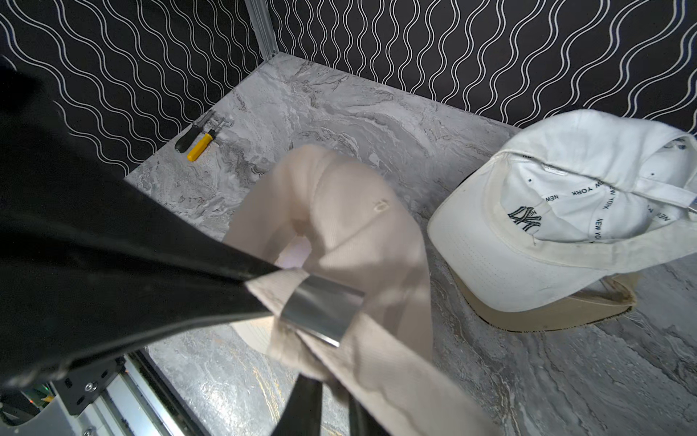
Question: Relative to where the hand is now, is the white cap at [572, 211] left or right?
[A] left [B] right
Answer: [B]

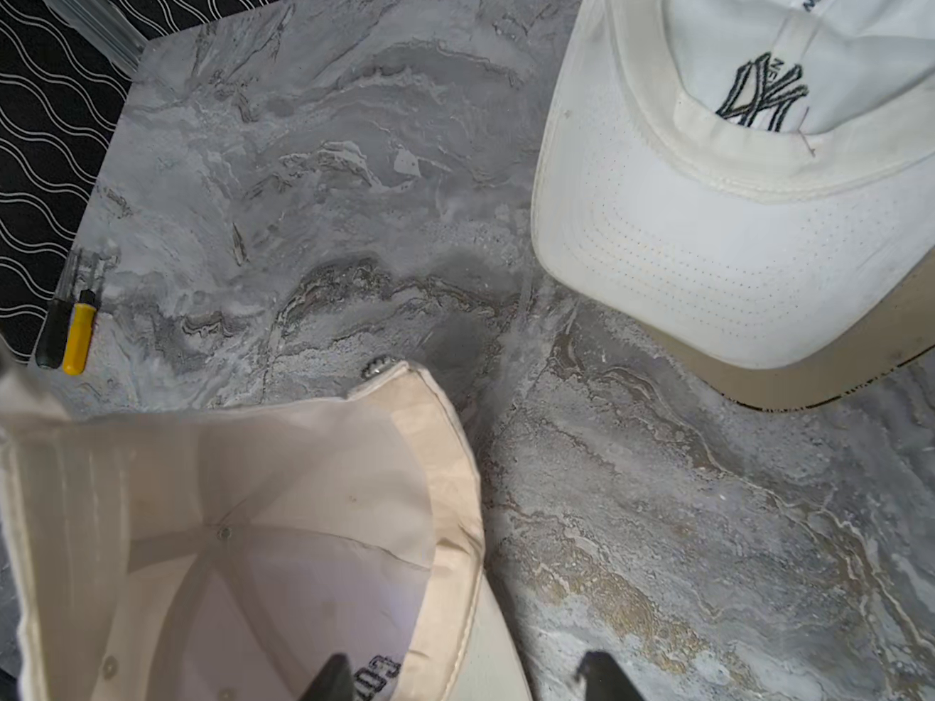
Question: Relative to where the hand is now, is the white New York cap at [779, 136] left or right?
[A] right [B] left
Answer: [A]

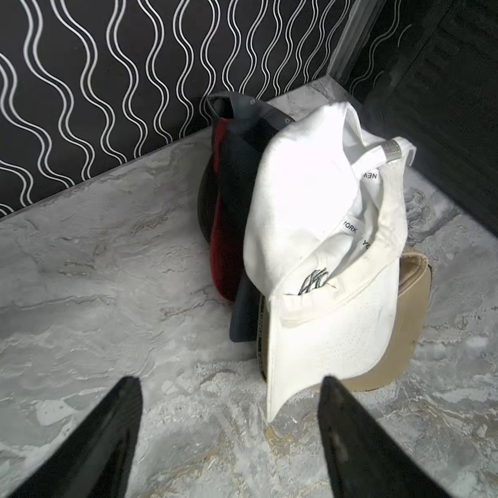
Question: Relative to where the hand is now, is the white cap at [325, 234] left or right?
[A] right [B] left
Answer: [A]

